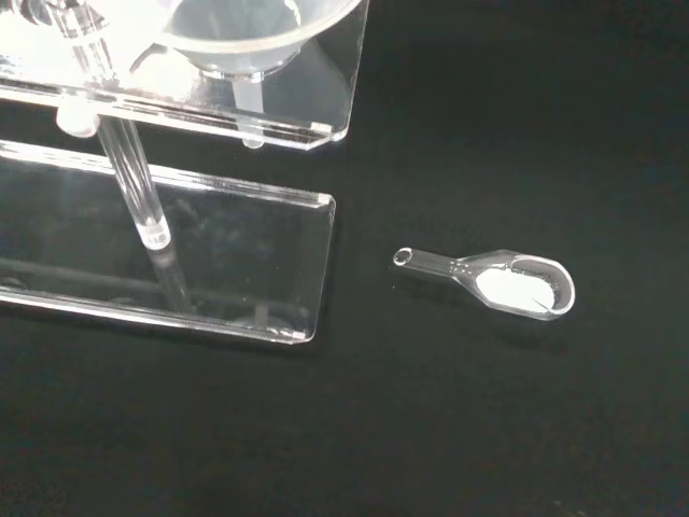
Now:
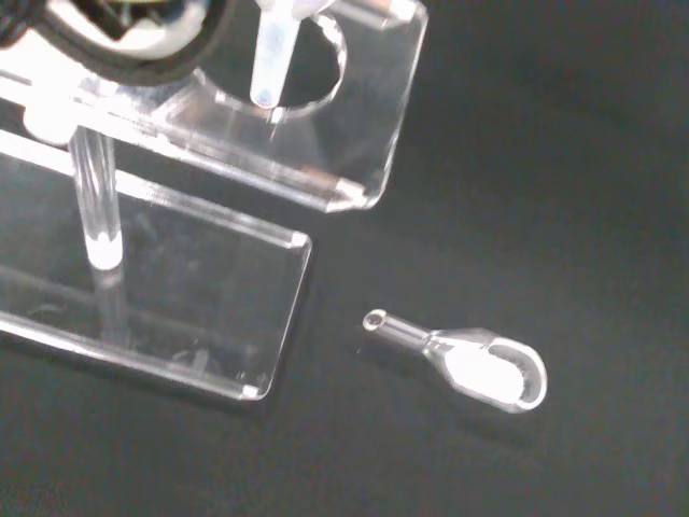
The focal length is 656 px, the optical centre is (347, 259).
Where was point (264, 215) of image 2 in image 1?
[288, 184]
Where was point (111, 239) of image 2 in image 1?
[157, 222]
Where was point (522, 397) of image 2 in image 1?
[554, 306]
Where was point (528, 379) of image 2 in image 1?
[556, 289]
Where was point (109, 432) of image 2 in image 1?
[185, 386]
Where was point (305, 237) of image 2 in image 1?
[329, 196]
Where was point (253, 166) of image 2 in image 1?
[241, 125]
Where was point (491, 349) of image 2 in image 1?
[516, 267]
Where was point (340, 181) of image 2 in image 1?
[313, 122]
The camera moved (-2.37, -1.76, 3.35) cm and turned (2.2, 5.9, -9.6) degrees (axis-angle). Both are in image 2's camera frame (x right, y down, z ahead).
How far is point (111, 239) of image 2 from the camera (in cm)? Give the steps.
Same point in image 1: (157, 222)
Lens distortion: small
With the camera's turn undone = (157, 222) rotated by (-2.2, -5.9, 9.6) degrees = (89, 208)
Parallax in y = 208 − 239 = -31 px
Pixels from centre = 208 − 259 = -51 px
Depth = (focal length × move down − pixels from centre × move ahead) / parallax = (656 × (-1.76) − (-51) × 3.35) / (-31) = (-1154.56 − (-170.85)) / (-31) = -983.71 / (-31) = 31.7 cm
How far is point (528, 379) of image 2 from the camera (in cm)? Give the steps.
Same point in image 1: (556, 289)
Lens distortion: small
With the camera's turn undone = (556, 289) rotated by (-2.2, -5.9, 9.6) degrees = (475, 341)
Parallax in x = 475 − 528 = -53 px
Pixels from centre = 475 − 347 = 128 px
Depth = (focal length × move right − pixels from centre × move ahead) / parallax = (656 × (-2.37) − 128 × 3.35) / (-53) = (-1554.72 − 428.8) / (-53) = -1983.52 / (-53) = 37.4 cm
